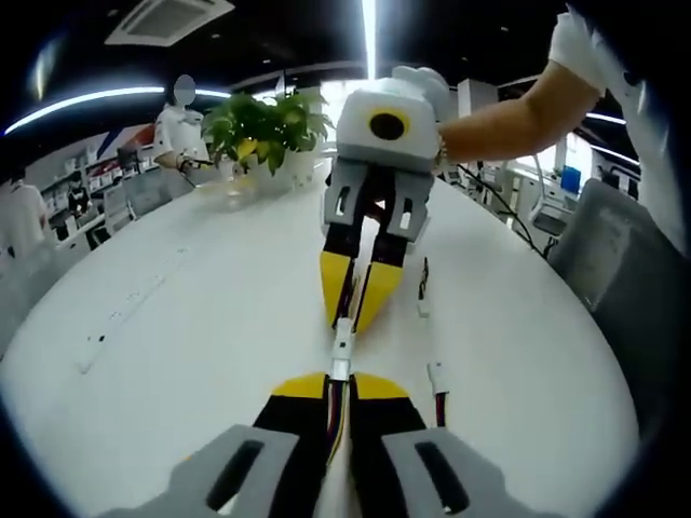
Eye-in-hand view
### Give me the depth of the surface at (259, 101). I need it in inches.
approx. 17.1in

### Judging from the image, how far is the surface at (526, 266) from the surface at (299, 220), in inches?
approx. 14.8in

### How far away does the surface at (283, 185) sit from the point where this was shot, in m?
approx. 0.577m

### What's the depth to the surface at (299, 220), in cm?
approx. 39.6cm

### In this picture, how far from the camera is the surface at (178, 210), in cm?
approx. 61.0cm

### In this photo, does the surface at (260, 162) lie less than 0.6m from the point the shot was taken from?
yep

